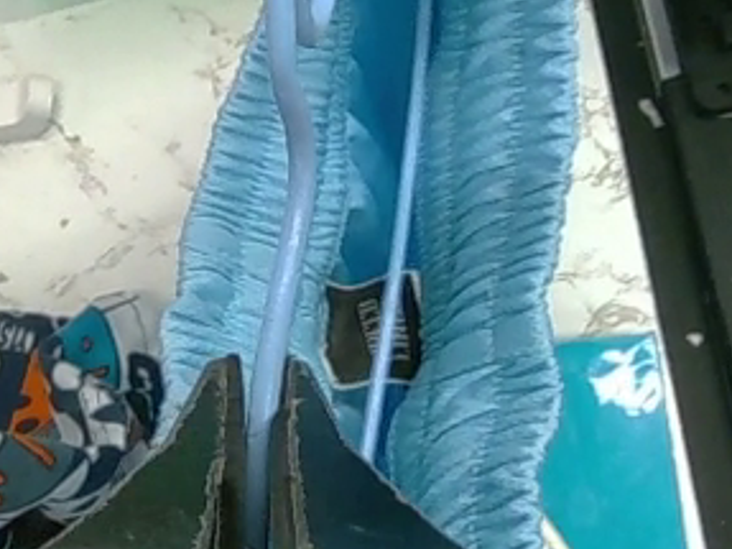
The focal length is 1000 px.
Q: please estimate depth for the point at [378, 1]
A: Roughly 0.251 metres
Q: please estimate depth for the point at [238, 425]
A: Roughly 0.115 metres
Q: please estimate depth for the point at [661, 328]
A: Roughly 0.497 metres
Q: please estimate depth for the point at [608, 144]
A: Roughly 0.524 metres
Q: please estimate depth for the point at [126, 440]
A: Roughly 0.371 metres
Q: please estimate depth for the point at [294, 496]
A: Roughly 0.093 metres
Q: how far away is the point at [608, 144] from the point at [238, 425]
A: Roughly 0.440 metres
